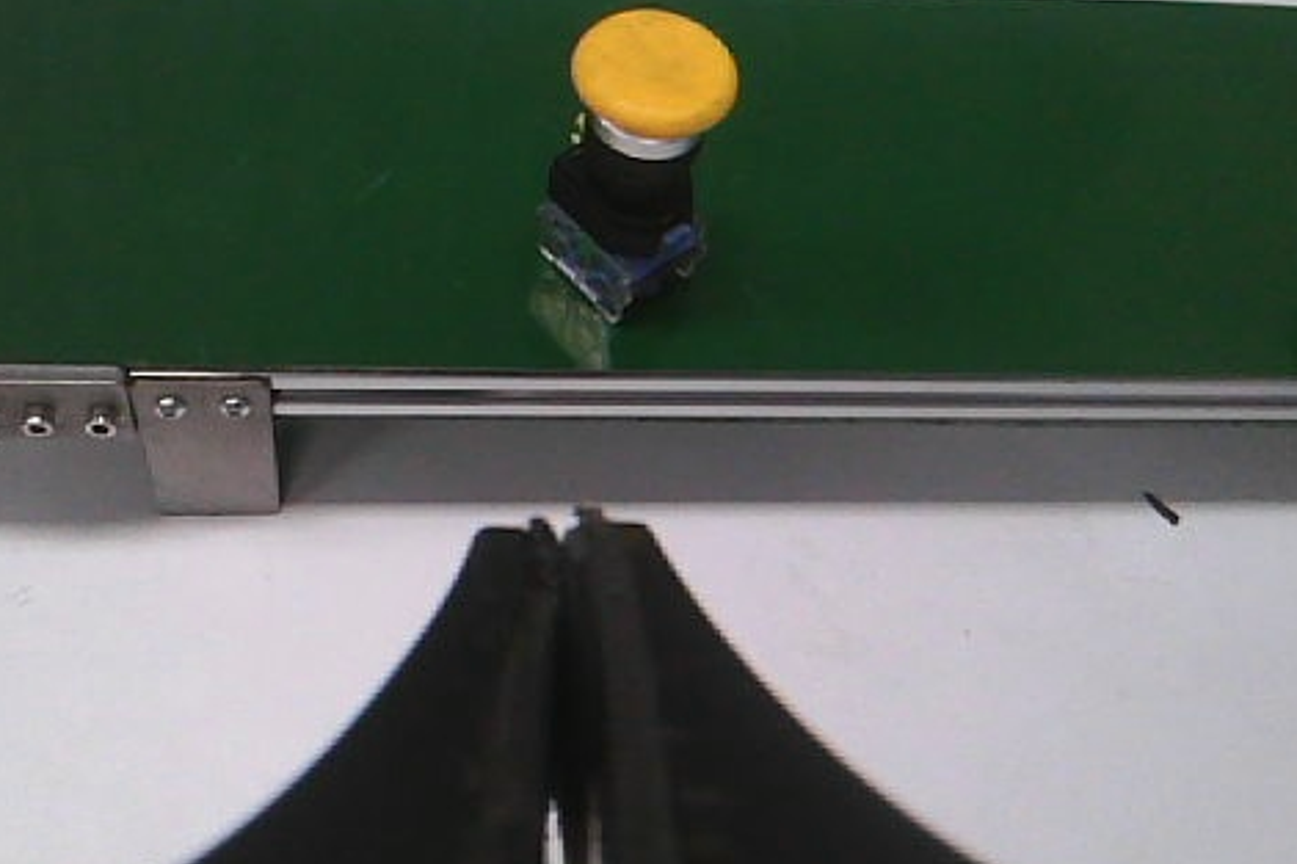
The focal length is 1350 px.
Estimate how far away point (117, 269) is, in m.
0.344
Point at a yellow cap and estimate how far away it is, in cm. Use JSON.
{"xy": [652, 73], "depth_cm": 30.8}
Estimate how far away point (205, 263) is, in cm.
34.9
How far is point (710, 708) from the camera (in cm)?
8.6
